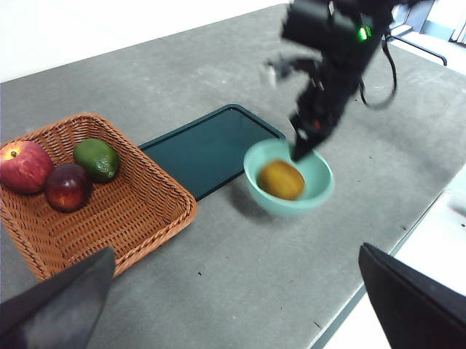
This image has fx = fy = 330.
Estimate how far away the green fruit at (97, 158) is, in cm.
52.7
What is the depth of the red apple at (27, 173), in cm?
46.7
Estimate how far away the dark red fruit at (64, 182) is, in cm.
44.9
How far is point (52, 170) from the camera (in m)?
0.481
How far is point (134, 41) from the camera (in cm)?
87.8
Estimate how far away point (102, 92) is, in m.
0.712
